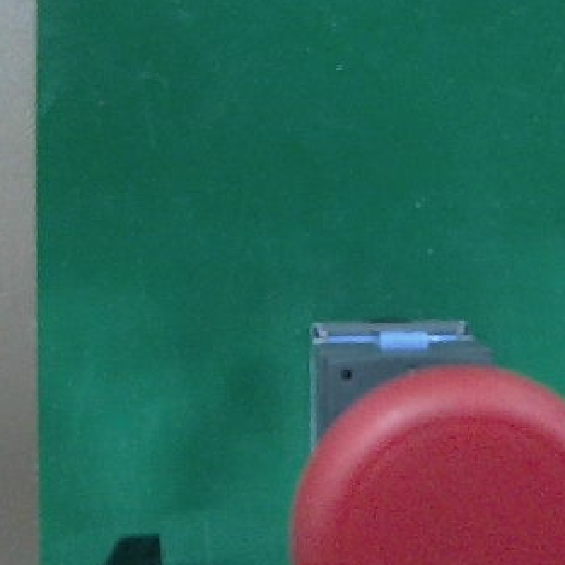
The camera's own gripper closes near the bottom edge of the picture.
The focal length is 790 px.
1. How far is the red button from where the fingertips are? A rough figure will do.
52 millimeters
